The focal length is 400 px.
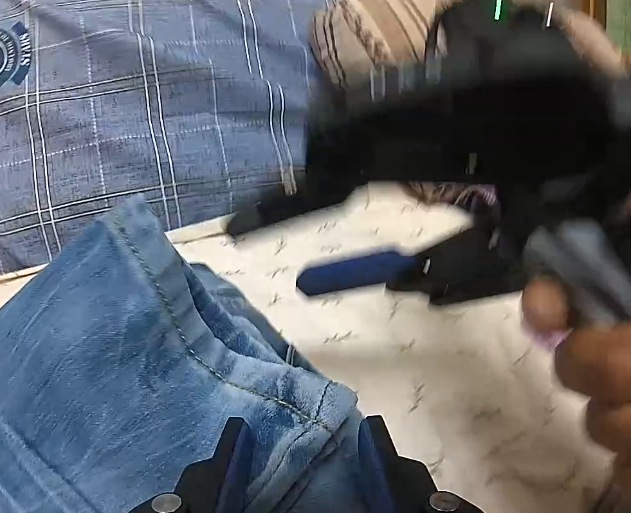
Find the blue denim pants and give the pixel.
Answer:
(118, 374)

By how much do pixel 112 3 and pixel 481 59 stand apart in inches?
21.08

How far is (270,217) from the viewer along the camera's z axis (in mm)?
170

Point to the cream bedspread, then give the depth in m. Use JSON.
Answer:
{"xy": [427, 362], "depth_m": 0.263}

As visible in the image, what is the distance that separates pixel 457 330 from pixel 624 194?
214 mm

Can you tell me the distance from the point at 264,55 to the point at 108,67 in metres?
0.212

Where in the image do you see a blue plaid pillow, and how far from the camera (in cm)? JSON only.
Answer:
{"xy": [41, 117], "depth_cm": 39.6}

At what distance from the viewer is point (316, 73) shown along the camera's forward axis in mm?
547

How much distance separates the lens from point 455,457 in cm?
19.4

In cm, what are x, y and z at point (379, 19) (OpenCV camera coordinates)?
(8.3, -30.8, 44.4)

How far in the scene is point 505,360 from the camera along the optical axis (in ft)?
0.880

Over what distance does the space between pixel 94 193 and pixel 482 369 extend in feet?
1.502

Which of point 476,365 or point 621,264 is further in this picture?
point 476,365

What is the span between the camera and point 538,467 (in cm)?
18.8

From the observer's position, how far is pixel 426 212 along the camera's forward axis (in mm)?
508

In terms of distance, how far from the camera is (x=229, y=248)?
418mm

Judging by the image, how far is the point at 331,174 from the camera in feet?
0.465

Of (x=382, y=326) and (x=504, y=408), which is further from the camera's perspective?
(x=382, y=326)

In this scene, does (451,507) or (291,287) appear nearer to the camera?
(451,507)

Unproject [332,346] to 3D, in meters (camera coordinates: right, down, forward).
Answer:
(0.012, 0.063, 0.276)
